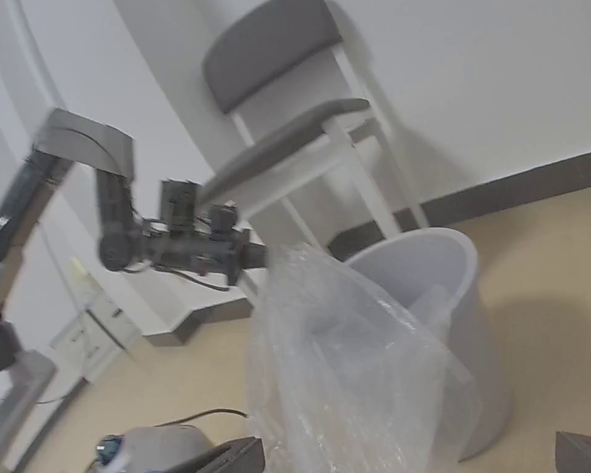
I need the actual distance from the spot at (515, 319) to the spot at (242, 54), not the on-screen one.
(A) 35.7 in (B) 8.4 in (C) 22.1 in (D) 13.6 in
A
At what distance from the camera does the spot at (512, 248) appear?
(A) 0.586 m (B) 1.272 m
A
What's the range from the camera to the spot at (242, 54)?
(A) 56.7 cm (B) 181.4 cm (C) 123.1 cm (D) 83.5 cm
D
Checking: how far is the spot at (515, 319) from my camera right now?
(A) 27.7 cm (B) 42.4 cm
B
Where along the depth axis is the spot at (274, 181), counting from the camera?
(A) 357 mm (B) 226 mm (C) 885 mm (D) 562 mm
D
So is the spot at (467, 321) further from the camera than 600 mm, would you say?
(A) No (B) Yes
A
